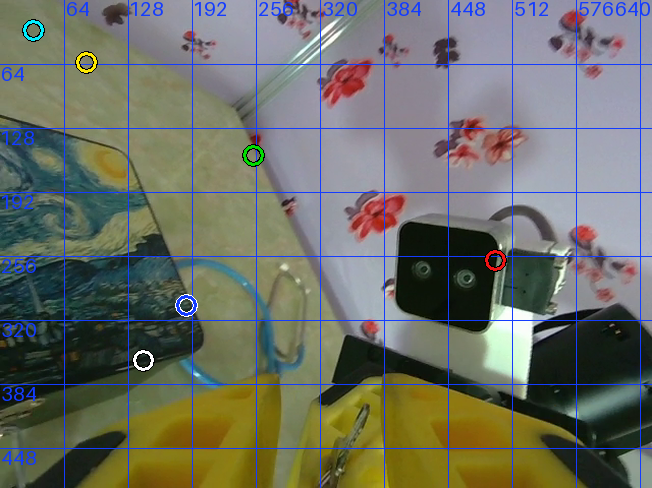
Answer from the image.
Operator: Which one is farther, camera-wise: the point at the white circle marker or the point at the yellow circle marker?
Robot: The point at the yellow circle marker
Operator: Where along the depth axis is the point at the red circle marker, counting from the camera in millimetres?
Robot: 147 mm
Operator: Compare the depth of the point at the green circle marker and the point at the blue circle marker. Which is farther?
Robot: The point at the green circle marker
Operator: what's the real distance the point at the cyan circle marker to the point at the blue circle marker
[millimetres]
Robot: 400 mm
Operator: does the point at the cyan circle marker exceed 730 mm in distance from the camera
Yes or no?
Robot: No
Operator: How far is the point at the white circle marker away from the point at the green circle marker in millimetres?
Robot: 586 mm
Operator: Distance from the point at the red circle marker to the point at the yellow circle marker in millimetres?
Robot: 558 mm
